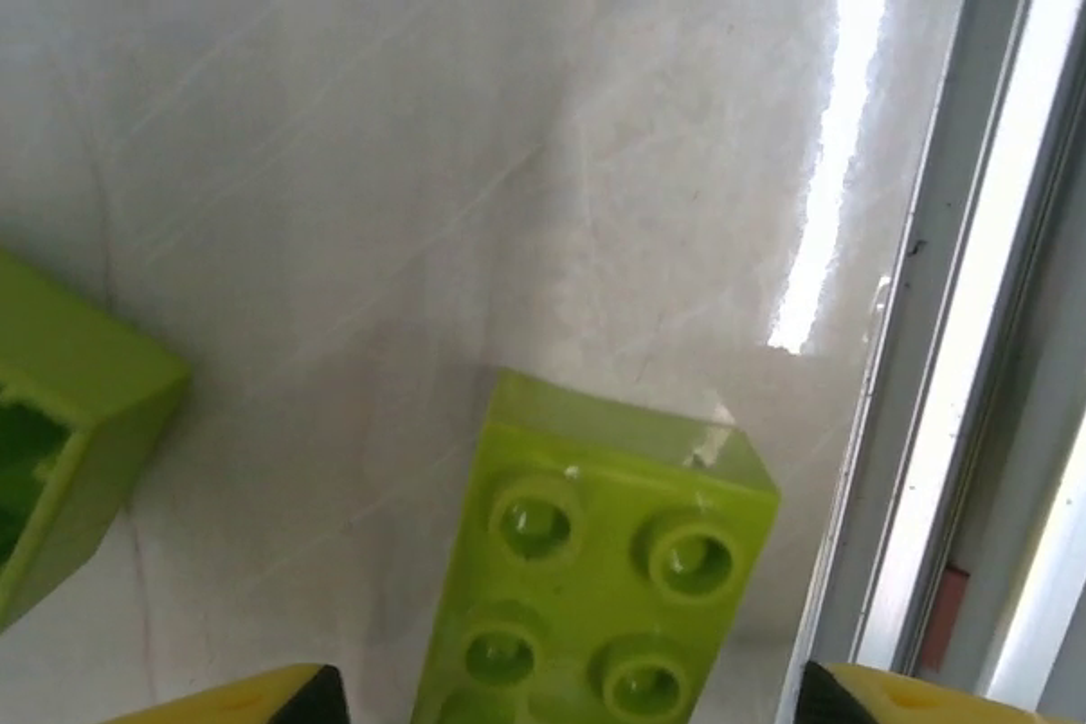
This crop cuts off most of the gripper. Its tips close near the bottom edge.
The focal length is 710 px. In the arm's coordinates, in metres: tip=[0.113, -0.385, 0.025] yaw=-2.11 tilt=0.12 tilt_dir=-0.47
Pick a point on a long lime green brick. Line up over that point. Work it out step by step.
Long lime green brick: at (586, 667)
Where the gripper would land: (572, 702)
Offset right in the image: about 0.001 m
Offset up in the image: about 0.014 m
Image right, in the arm's axes = (cos(yaw), sin(yaw)) = (cos(-2.11), sin(-2.11)) = (-0.513, -0.858)
Image up, in the arm's axes = (-sin(yaw), cos(yaw)) = (0.858, -0.513)
Move = offset right * image right + offset up * image up = 0.001 * (-0.513, -0.858) + 0.014 * (0.858, -0.513) = (0.011, -0.008) m
Target = tip + move = (0.113, -0.385) + (0.011, -0.008) = (0.124, -0.393) m
Length of the move = sqrt(0.011^2 + (-0.008)^2) = 0.014 m
Lined up to begin with (within 0.02 m)? 0.014 < 0.02, so yes
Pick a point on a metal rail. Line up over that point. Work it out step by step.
Metal rail: at (937, 361)
Where the gripper would land: (572, 702)
Offset right in the image: about 0.045 m
Offset up in the image: about 0.043 m
Image right, in the arm's axes = (cos(yaw), sin(yaw)) = (cos(-2.11), sin(-2.11)) = (-0.513, -0.858)
Image up, in the arm's axes = (-sin(yaw), cos(yaw)) = (0.858, -0.513)
Move = offset right * image right + offset up * image up = 0.045 * (-0.513, -0.858) + 0.043 * (0.858, -0.513) = (0.014, -0.061) m
Target = tip + move = (0.113, -0.385) + (0.014, -0.061) = (0.127, -0.446) m
Length of the move = sqrt(0.014^2 + (-0.061)^2) = 0.063 m
Lined up to begin with (within 0.02 m)? 0.063 >= 0.02, so no
